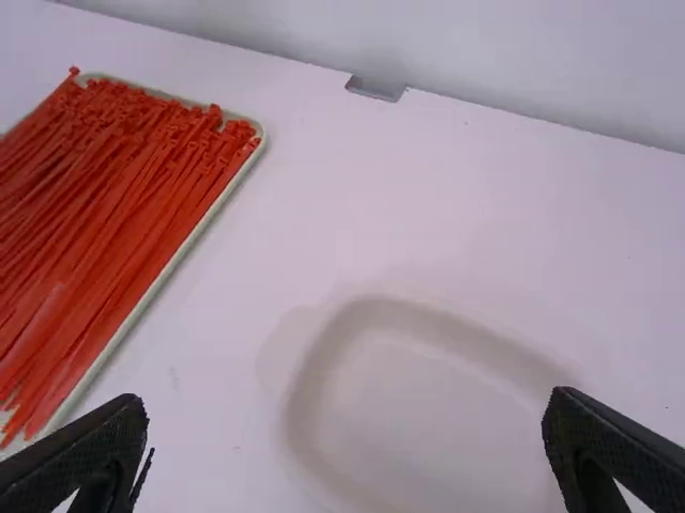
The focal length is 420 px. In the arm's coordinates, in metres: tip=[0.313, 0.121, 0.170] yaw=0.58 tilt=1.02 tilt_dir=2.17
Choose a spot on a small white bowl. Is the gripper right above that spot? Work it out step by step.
Small white bowl: at (417, 406)
Going straight down, the gripper lands at: (359, 485)
Error right in the image: about 0.041 m
Error up in the image: about 0.048 m
Image right, in the arm's axes = (cos(yaw), sin(yaw)) = (cos(0.58), sin(0.58)) = (0.836, 0.548)
Image up, in the arm's axes = (-sin(yaw), cos(yaw)) = (-0.548, 0.836)
Move = error right * image right + error up * image up = 0.041 * (0.836, 0.548) + 0.048 * (-0.548, 0.836) = (0.008, 0.063) m
New position = tip + move = (0.313, 0.121) + (0.008, 0.063) = (0.321, 0.184) m
Distance to move = sqrt(0.008^2 + 0.063^2) = 0.064 m
Lined up (within 0.02 m)? 0.064 >= 0.02, so no
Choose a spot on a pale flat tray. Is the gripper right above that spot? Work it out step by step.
Pale flat tray: at (143, 304)
Going straight down, the gripper lands at: (359, 485)
Error right in the image: about -0.169 m
Error up in the image: about 0.127 m
Image right, in the arm's axes = (cos(yaw), sin(yaw)) = (cos(0.58), sin(0.58)) = (0.836, 0.548)
Image up, in the arm's axes = (-sin(yaw), cos(yaw)) = (-0.548, 0.836)
Move = error right * image right + error up * image up = -0.169 * (0.836, 0.548) + 0.127 * (-0.548, 0.836) = (-0.211, 0.014) m
New position = tip + move = (0.313, 0.121) + (-0.211, 0.014) = (0.102, 0.135) m
Distance to move = sqrt((-0.211)^2 + 0.014^2) = 0.211 m
Lined up (within 0.02 m)? 0.211 >= 0.02, so no
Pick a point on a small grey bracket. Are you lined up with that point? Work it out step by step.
Small grey bracket: at (375, 88)
Going straight down, the gripper lands at: (359, 485)
Error right in the image: about 0.026 m
Error up in the image: about 0.400 m
Image right, in the arm's axes = (cos(yaw), sin(yaw)) = (cos(0.58), sin(0.58)) = (0.836, 0.548)
Image up, in the arm's axes = (-sin(yaw), cos(yaw)) = (-0.548, 0.836)
Move = error right * image right + error up * image up = 0.026 * (0.836, 0.548) + 0.400 * (-0.548, 0.836) = (-0.197, 0.349) m
New position = tip + move = (0.313, 0.121) + (-0.197, 0.349) = (0.116, 0.470) m
Distance to move = sqrt((-0.197)^2 + 0.349^2) = 0.401 m
Lined up (within 0.02 m)? 0.401 >= 0.02, so no
